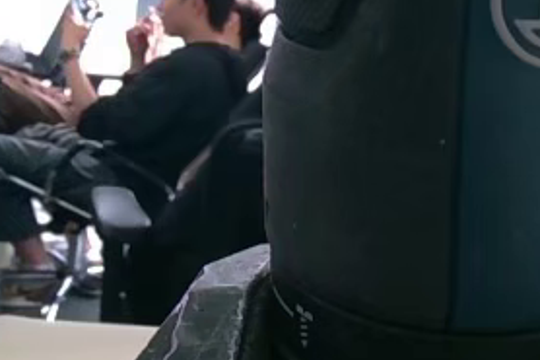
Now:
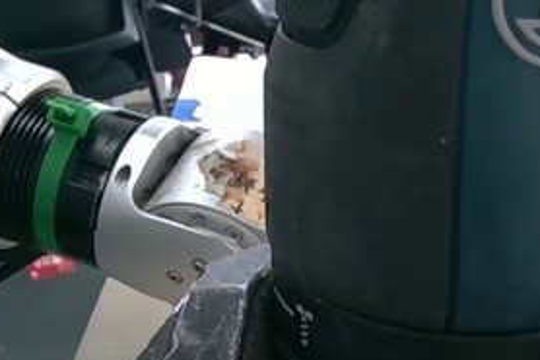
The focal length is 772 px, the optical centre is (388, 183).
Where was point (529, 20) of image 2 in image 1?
moved
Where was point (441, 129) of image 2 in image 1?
moved
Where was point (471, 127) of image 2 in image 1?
moved
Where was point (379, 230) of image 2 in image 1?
on the gripper
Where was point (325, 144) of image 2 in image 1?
on the gripper
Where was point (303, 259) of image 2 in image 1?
on the gripper
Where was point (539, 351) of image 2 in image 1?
on the gripper
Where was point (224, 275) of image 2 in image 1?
on the gripper
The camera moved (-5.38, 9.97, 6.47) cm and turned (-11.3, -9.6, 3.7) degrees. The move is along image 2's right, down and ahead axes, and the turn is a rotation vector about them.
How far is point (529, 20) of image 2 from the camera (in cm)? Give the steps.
In image 1: it moved, so can't triangulate
Depth: about 6.1 cm
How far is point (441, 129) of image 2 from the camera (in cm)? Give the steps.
In image 1: it moved, so can't triangulate
Depth: about 6.2 cm
